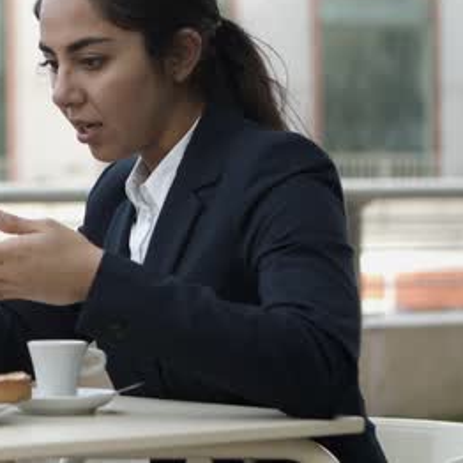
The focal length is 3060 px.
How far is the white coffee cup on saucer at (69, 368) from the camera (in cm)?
303.1
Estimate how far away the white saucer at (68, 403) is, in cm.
298.4
